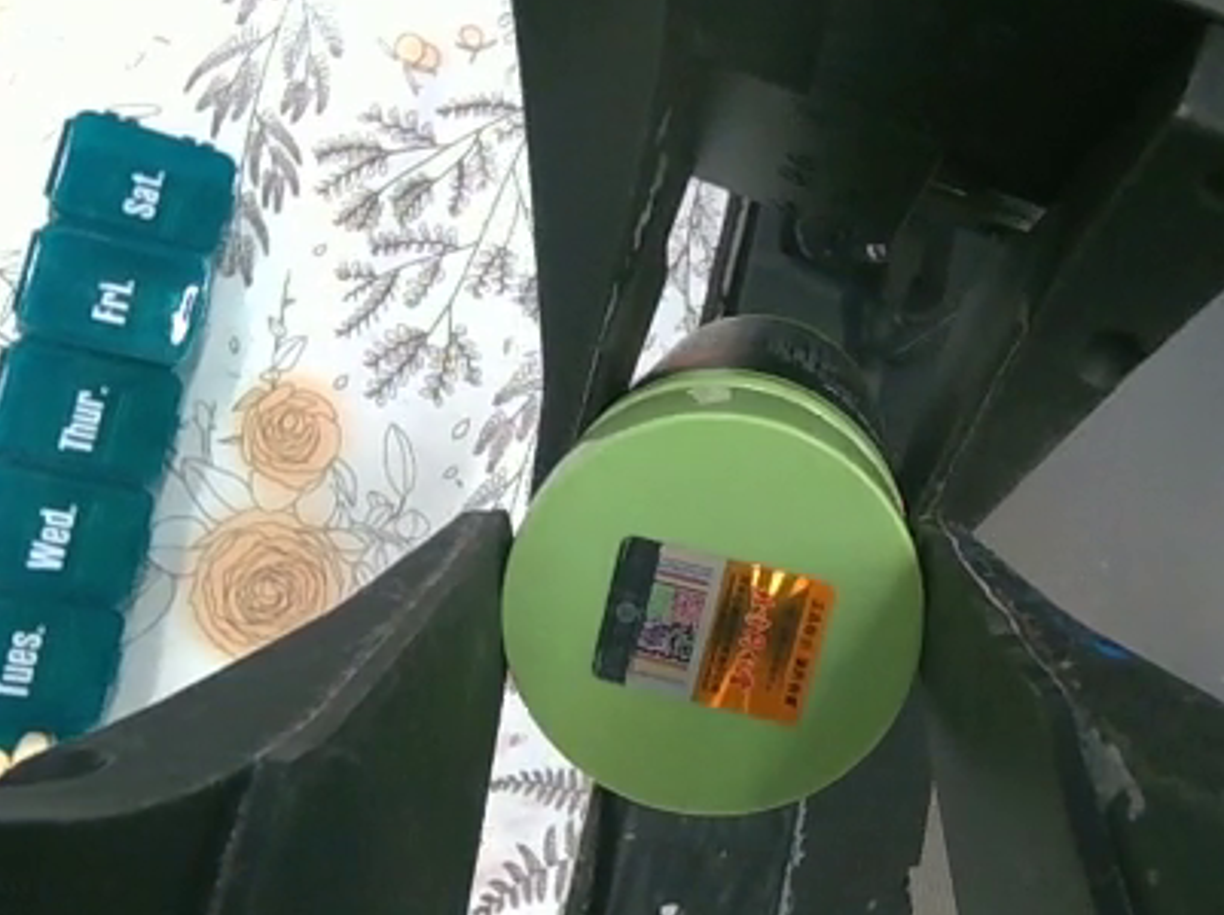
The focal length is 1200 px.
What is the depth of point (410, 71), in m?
0.354
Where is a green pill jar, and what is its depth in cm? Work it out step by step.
Location: (709, 581)
Opposite edges: (508, 643), (902, 512)
Size in the image = √((902 - 508)² + (643 - 512)²) = 415 px
Physical size ≈ 4.8 cm
Distance = focal length × physical size / size in the image = 1200 × 4.8 / 415 = 13.9 cm
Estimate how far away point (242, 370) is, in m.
0.320
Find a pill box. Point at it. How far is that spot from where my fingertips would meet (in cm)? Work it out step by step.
Where the fingertips would meet: pixel (712, 546), depth ≈ 14.9 cm
Pill box: pixel (38, 535), depth ≈ 27.0 cm
Ahead = object depth - fingertip depth = 27.0 - 14.9 = 12.1 cm
Right of the fingertips ≈ -15.5 cm
Down from the fingertips ≈ 1.2 cm
Total distance = √(ahead² + right² + down²) = √(12.1² + (-15.5)² + 1.2²) = 19.7 cm
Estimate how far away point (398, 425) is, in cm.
34.0
